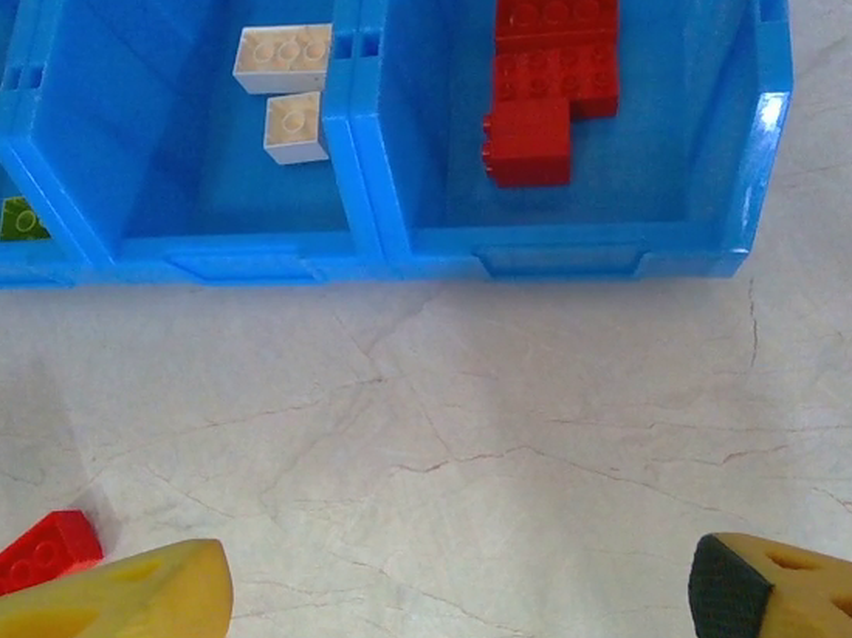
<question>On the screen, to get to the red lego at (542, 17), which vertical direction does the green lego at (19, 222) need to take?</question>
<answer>up</answer>
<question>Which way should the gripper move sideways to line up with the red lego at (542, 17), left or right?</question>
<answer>right</answer>
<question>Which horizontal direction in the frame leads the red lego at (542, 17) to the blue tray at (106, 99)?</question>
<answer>left</answer>
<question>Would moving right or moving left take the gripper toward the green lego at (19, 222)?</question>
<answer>left</answer>
